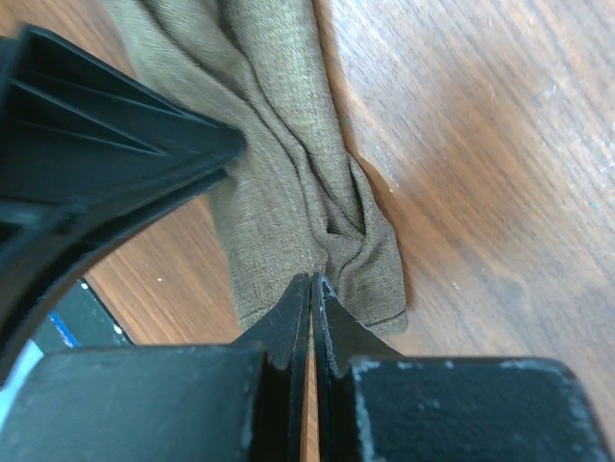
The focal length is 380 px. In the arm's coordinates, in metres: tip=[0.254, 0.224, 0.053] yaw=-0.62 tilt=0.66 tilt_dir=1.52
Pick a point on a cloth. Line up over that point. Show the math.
Cloth: at (295, 211)
Where the gripper would land: (331, 261)
Error right in the picture ≈ -0.018 m
Error up in the picture ≈ 0.022 m
Picture right, in the arm's axes = (cos(yaw), sin(yaw)) = (cos(-0.62), sin(-0.62)) = (0.814, -0.581)
Picture up, in the arm's axes = (-sin(yaw), cos(yaw)) = (0.581, 0.814)
Move = error right × picture right + error up × picture up = -0.018 × (0.814, -0.581) + 0.022 × (0.581, 0.814) = (-0.002, 0.028) m
Goal = tip + move = (0.254, 0.224) + (-0.002, 0.028) = (0.252, 0.252) m
Length of the move = √((-0.002)² + 0.028²) = 0.028 m
Lined up already (within 0.02 m)? 0.028 ≥ 0.02, so no
